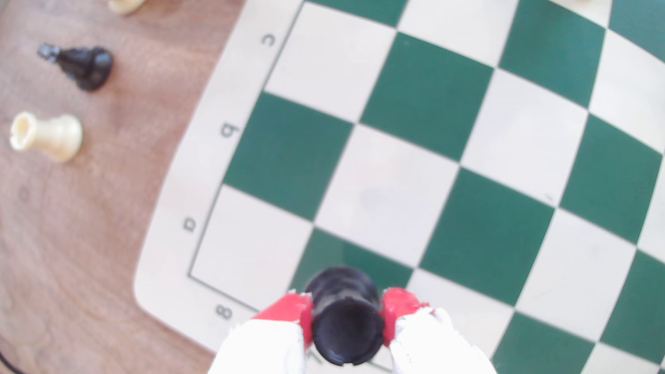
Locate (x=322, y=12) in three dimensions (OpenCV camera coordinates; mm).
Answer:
(-4, -62, 162)

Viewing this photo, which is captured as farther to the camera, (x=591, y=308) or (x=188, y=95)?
(x=188, y=95)

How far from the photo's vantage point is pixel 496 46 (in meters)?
0.150

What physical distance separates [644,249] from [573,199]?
3.5 cm

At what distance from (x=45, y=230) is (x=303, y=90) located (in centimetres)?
13.2

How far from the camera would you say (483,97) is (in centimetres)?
14.9

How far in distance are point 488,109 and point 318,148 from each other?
5.7 centimetres

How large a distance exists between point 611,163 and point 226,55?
14.1 centimetres

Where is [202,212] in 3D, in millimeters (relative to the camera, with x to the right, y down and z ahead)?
(-46, 9, 166)

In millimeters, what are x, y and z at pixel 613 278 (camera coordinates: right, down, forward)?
(95, 30, 136)

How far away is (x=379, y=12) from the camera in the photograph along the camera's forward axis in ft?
0.520

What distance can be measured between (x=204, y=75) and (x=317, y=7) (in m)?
0.048

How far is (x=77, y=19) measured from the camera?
0.188 m

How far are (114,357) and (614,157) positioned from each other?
20.6 cm

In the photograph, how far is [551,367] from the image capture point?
0.139m

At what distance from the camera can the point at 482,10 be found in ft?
0.496

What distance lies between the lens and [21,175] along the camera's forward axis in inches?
7.43

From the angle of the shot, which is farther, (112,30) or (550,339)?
(112,30)

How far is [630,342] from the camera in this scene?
0.133 metres

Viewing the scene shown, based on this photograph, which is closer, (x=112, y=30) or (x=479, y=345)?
(x=479, y=345)

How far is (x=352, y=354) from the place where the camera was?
0.338ft
